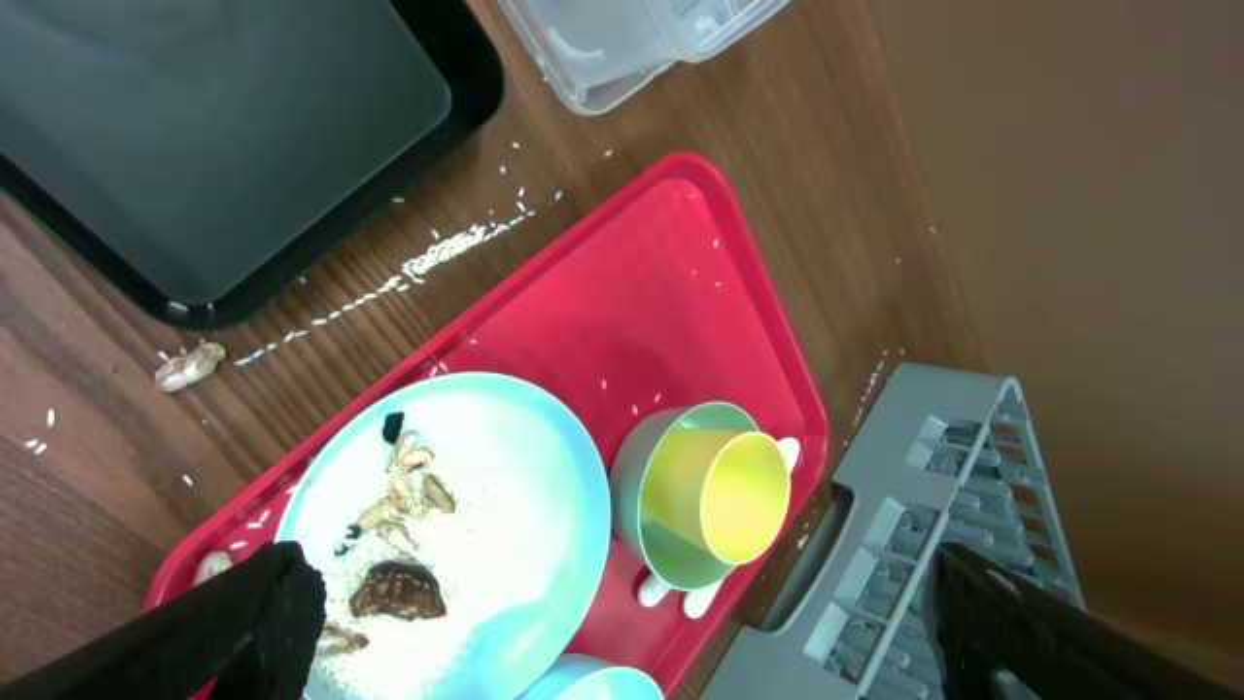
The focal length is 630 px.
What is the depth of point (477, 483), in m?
0.336
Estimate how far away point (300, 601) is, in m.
0.090
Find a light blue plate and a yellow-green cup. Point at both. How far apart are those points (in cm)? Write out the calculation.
Light blue plate: at (494, 424), depth ≈ 34.0 cm
Yellow-green cup: at (706, 502), depth ≈ 36.7 cm
Gap across the image ≈ 12.7 cm
Depth gap = 36.7 - 34.0 = 2.7 cm
Total distance = √(gap across the image² + depth gap²) = √(12.7² + 2.7²) = 13.0 cm
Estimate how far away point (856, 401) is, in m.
0.585
